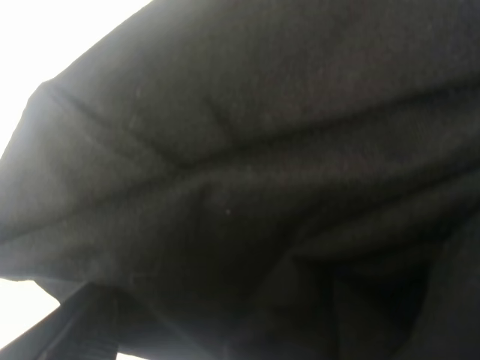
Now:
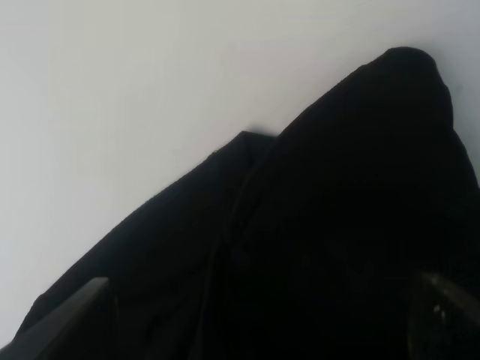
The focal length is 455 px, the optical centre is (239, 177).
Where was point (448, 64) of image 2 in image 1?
out of view
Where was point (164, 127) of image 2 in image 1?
out of view
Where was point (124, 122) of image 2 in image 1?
out of view
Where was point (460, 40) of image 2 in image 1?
out of view
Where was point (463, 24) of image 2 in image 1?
out of view
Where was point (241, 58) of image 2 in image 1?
out of view
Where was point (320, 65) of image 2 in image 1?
out of view
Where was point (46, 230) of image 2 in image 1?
out of view
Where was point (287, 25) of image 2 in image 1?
out of view
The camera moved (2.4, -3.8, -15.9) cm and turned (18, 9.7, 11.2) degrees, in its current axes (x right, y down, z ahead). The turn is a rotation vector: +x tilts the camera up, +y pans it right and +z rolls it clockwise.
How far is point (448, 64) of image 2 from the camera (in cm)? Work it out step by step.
Same point in image 1: out of view, so can't triangulate
Depth ~ 26.4 cm
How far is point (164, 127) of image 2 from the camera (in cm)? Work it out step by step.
Same point in image 1: out of view, so can't triangulate
Depth ~ 24.0 cm
